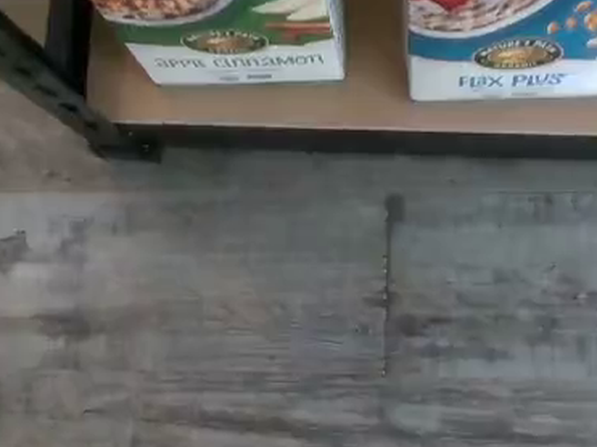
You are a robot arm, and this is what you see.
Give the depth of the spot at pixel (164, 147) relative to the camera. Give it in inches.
29
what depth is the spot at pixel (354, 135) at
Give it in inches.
26
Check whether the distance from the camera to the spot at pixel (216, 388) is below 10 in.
Nope
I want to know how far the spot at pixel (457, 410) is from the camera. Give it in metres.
0.67
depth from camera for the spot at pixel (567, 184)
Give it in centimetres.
68
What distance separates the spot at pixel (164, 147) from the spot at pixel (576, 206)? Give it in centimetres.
30
